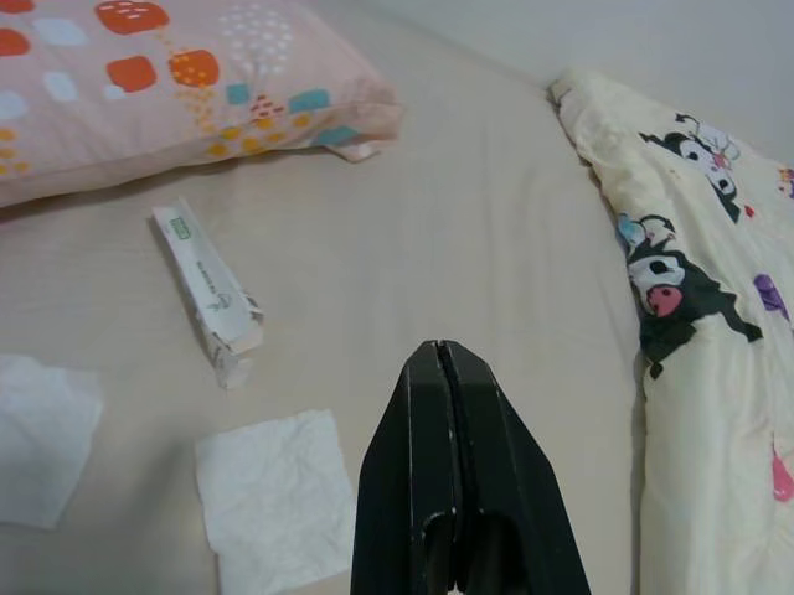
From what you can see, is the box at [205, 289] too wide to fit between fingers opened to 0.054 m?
no
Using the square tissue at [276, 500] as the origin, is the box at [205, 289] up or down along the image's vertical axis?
up
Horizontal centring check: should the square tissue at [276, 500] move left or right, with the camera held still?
right
